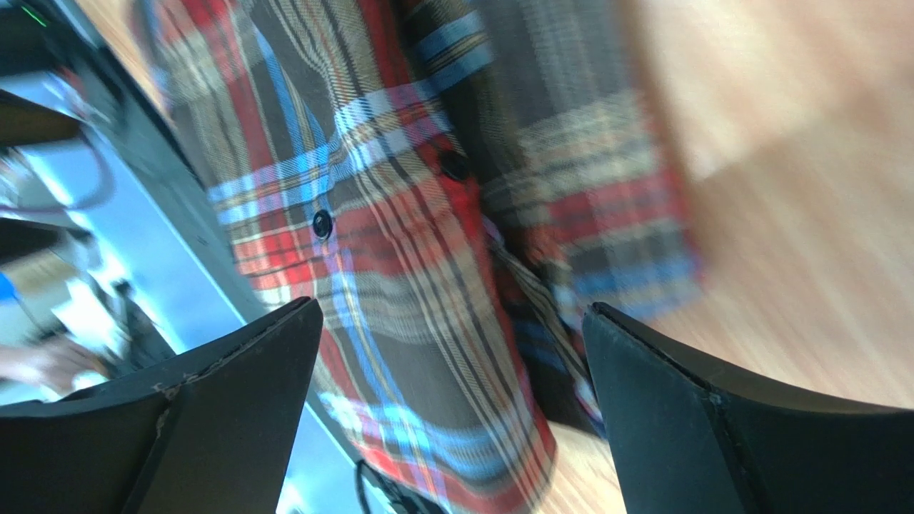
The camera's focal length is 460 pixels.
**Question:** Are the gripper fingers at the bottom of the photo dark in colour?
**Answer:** Yes, the gripper fingers are dark in colour.

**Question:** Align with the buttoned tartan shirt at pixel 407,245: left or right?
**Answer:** left

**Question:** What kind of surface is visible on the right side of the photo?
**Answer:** A light wood-look surface

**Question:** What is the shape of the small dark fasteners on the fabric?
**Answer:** The small dark fasteners are round.

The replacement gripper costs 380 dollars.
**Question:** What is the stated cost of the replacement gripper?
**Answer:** The replacement gripper costs 380 dollars.

